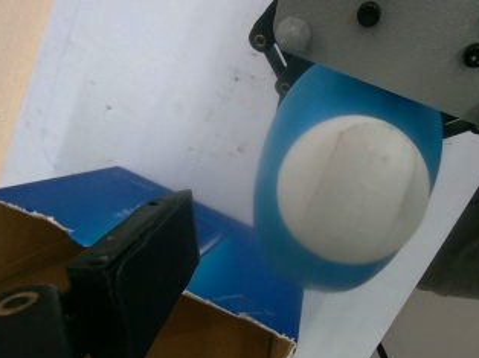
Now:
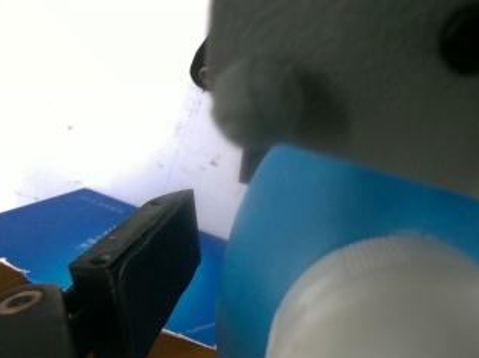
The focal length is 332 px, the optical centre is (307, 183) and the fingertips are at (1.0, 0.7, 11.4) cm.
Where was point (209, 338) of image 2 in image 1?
[234, 307]
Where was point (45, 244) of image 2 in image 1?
[85, 210]
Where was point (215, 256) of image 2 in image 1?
[238, 238]
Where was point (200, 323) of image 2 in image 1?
[226, 293]
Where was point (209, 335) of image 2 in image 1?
[234, 304]
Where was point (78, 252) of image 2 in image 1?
[112, 223]
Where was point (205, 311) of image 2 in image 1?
[230, 283]
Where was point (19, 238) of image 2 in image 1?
[62, 202]
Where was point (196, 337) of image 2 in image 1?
[222, 305]
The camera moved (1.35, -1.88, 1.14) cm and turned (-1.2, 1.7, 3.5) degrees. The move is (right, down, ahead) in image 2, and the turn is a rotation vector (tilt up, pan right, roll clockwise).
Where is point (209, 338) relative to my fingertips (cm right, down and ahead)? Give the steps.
Match in image 1: (234, 307)
Lens distortion: small
With the camera's turn undone = (234, 307) rotated by (1.2, -1.7, -3.5) degrees = (232, 304)
Parallax in y = 304 − 338 = -34 px
Pixels from centre = 304 − 183 = 121 px
Depth = (focal length × move down − pixels from centre × move ahead) ÷ parallax = (332 × (-1.88) − 121 × 1.14) ÷ (-34) = (-624.16 − 137.94) ÷ (-34) = -762.1 ÷ (-34) = 22.4 cm
Right of the camera = (x − centre x) × depth ÷ focal length = (209 − 307) × 22.4 ÷ 332 = -6.6 cm
Down from the camera = (y − centre y) × depth ÷ focal length = (338 − 183) × 22.4 ÷ 332 = 10.5 cm
From the fingertips = (right, down, depth) − fingertips = (-6.6, 10.5, 22.4) − (1.0, 0.7, 11.4) = (-7.6, 9.8, 11.0) cm
Would closing now pinch that exact spot? no
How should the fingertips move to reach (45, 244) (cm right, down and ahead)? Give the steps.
Match in image 1: (85, 210)
Lens distortion: small
With the camera's turn undone = (85, 210) rotated by (1.2, -1.7, -3.5) degrees = (73, 218)
Parallax in x = 73 − 45 = 28 px
Pixels from centre = 73 − 307 = -234 px
Depth = (focal length × move right − pixels from centre × move ahead) ÷ parallax = (332 × 1.35 − (-234) × 1.14) ÷ 28 = (448.2 − (-266.76)) ÷ 28 = 714.96 ÷ 28 = 25.5 cm
Right of the camera ≈ -20.4 cm
Down from the camera ≈ 4.8 cm
From the fingertips = (right, down, depth) − fingertips = (-20.4, 4.8, 25.5) − (1.0, 0.7, 11.4) = (-21.4, 4.1, 14.1) cm
Would closing now pinch that exact spot? no
